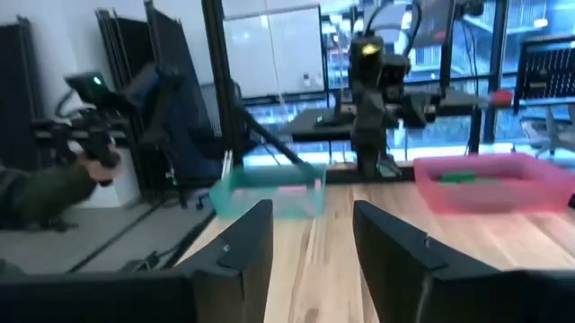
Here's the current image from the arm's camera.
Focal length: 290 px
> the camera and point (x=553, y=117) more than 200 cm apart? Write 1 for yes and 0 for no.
1
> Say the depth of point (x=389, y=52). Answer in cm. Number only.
49.6
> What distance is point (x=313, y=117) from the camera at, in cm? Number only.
136.7
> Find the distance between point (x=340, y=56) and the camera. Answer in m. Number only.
3.115
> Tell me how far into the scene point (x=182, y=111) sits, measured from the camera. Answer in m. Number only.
2.815
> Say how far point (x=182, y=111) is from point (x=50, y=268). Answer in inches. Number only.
63.3
